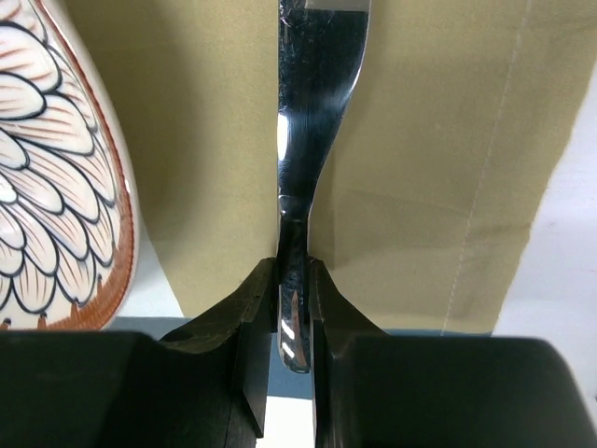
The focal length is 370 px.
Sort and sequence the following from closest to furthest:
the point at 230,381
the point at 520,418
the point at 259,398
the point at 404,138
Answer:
the point at 520,418
the point at 230,381
the point at 259,398
the point at 404,138

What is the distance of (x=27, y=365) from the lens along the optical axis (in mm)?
32

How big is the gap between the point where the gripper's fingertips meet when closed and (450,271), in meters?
0.066

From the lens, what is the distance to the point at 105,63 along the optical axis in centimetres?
11.7

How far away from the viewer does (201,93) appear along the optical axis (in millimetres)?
120

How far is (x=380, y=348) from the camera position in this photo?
1.29 inches

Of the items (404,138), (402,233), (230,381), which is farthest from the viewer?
(402,233)

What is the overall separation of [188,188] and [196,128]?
0.025 meters

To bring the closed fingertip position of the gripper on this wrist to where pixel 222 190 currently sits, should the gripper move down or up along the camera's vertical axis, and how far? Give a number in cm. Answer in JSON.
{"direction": "up", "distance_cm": 3.1}

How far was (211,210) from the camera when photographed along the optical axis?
0.478ft

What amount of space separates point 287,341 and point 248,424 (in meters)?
0.069

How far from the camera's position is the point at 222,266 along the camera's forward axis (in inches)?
6.38

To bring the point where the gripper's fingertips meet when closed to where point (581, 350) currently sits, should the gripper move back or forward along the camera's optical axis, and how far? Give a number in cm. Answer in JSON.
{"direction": "forward", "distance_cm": 2.9}

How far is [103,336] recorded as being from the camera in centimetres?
3.4

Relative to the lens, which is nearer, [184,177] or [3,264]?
[184,177]

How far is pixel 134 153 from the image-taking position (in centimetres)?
13.4

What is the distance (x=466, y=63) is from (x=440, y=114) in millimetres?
16

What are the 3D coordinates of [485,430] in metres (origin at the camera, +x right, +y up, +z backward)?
(0.014, -0.016, -0.028)

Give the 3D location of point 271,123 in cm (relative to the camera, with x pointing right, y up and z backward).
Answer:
(-1.2, 3.3, -12.3)

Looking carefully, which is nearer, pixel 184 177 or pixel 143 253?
pixel 184 177

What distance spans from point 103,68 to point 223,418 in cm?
11.2

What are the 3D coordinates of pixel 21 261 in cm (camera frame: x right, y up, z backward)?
(-12.4, -1.8, -15.8)

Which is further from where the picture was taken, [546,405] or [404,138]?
[404,138]

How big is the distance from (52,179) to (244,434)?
11.7 centimetres

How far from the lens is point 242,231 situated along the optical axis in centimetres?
15.0

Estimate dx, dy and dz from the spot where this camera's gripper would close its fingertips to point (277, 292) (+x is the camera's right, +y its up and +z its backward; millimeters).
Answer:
(-5, -8, 11)

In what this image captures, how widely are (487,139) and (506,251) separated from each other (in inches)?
2.01
